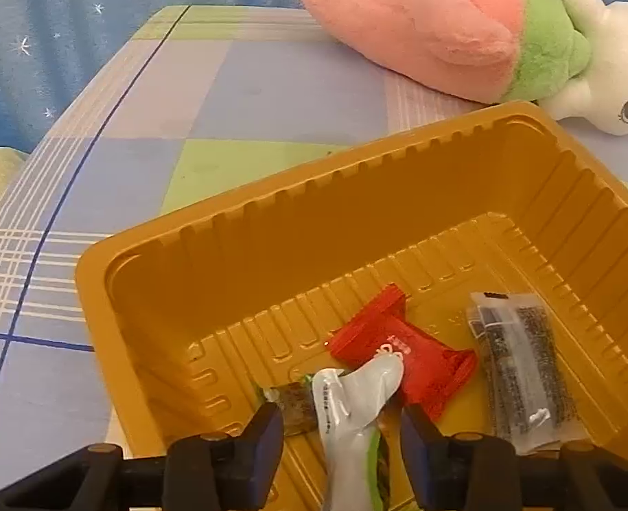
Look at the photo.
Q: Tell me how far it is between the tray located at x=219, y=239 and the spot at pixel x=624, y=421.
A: About 231 millimeters.
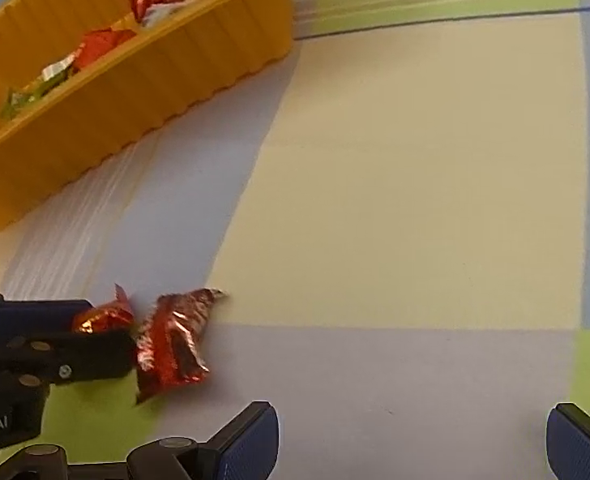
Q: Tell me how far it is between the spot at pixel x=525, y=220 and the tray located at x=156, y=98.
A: About 199 millimeters.
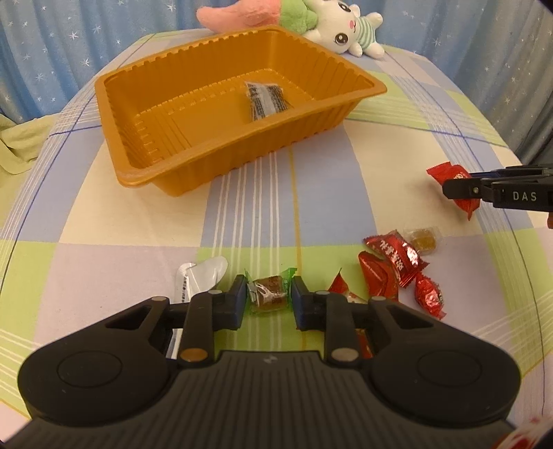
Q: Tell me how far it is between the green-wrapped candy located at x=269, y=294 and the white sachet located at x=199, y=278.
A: About 47 millimeters.
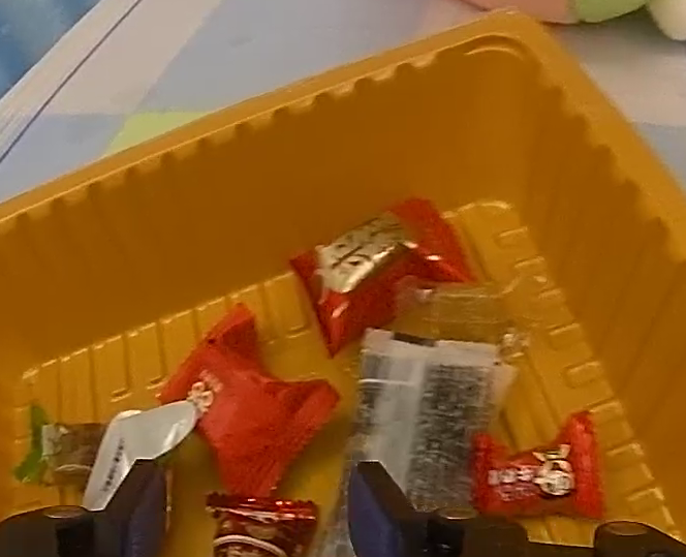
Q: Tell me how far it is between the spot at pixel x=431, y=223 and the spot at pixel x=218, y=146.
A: About 81 millimeters.
